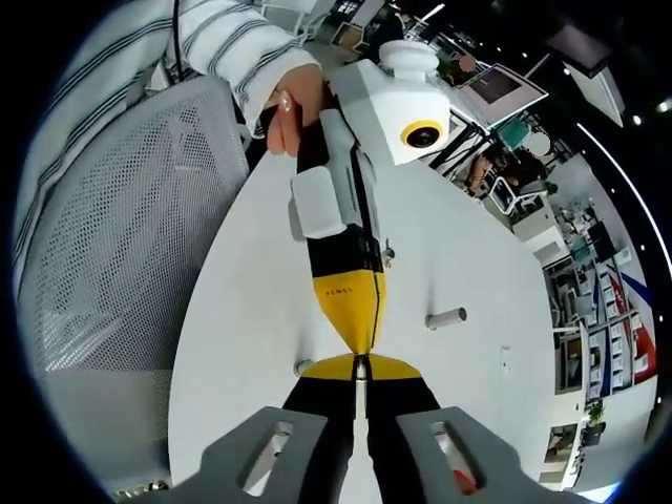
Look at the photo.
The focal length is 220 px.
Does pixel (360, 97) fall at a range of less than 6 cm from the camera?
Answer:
no
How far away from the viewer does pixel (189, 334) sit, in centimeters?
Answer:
17.5 cm
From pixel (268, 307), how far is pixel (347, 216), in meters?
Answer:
0.174 m
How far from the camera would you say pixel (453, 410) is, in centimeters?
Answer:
5.4 cm
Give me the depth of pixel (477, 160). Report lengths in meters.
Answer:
1.744 m
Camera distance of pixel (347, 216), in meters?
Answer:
0.097 m
